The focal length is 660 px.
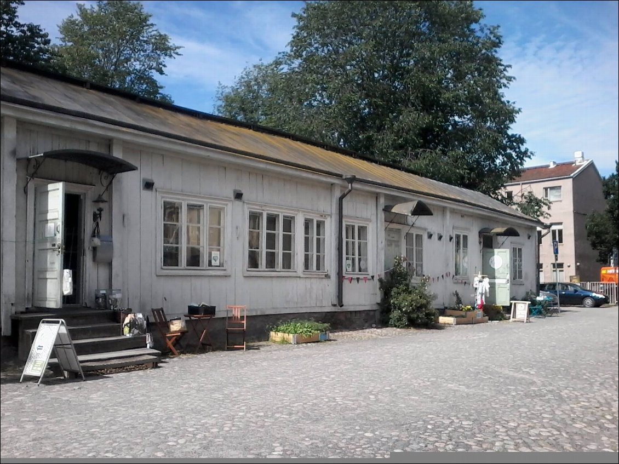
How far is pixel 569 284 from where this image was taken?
33.2m

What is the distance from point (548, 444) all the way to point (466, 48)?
99.5 ft

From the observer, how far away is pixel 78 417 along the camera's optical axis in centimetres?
595

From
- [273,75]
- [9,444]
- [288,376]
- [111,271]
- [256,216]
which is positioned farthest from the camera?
[273,75]

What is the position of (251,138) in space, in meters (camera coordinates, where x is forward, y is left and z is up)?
(15.34, 1.35, 2.19)

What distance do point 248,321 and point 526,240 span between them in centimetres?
1660

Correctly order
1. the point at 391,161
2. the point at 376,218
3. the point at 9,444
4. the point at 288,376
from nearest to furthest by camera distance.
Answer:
the point at 9,444
the point at 288,376
the point at 376,218
the point at 391,161

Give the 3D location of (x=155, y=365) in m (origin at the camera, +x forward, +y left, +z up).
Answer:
(9.20, 2.16, -1.87)

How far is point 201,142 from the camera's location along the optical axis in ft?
37.2

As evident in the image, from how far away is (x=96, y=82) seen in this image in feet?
40.2

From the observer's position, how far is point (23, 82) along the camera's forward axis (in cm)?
1013

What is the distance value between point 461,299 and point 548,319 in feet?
9.94

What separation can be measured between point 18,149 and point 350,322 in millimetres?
8879

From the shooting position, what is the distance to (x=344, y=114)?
32844 mm

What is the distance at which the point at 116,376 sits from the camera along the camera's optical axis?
8273 mm

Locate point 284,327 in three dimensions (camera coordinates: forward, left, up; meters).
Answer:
(12.93, 0.50, -1.88)

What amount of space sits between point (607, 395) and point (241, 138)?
9290 millimetres

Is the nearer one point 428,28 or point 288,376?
point 288,376

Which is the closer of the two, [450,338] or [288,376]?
[288,376]

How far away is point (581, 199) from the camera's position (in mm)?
44344

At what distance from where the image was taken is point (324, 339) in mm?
13250

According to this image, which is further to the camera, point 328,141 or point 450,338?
point 328,141

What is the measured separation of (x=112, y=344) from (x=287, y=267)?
5.21m
